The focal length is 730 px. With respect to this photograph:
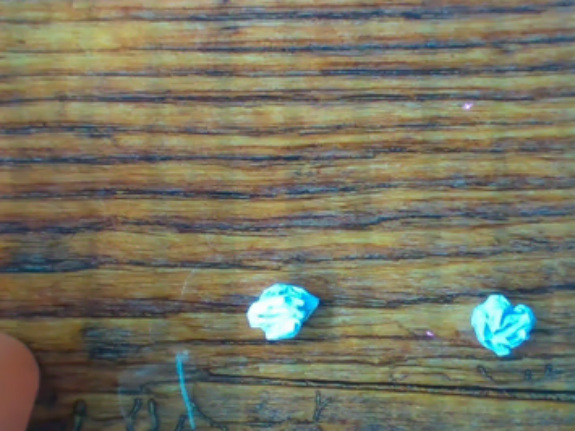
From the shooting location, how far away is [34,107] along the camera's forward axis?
411 millimetres

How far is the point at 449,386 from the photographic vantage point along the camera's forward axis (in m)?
0.429

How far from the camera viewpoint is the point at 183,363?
414 millimetres

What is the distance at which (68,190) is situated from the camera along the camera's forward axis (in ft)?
1.349

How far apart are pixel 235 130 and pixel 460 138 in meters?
0.130

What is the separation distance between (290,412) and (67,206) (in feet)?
0.572

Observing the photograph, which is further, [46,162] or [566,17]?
[566,17]

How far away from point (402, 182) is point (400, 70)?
0.065 m

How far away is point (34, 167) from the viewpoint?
1.345 ft

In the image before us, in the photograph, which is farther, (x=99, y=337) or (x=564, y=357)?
(x=564, y=357)

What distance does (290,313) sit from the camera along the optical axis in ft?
1.312

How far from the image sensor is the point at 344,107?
42.8 centimetres

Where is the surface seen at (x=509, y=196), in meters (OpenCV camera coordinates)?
(0.128, -0.011, 0.436)

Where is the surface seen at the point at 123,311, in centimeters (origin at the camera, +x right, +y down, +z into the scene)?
(-9.4, 5.5, 41.2)

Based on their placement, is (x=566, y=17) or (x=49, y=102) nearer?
(x=49, y=102)

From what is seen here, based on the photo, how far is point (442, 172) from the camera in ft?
1.419

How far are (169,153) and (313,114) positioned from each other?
3.39 inches

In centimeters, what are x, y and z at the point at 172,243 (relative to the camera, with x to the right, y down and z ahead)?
(-6.6, 1.6, 41.6)

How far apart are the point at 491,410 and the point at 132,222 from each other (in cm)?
23.4

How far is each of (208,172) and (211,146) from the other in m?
0.015

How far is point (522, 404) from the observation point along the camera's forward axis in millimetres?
433
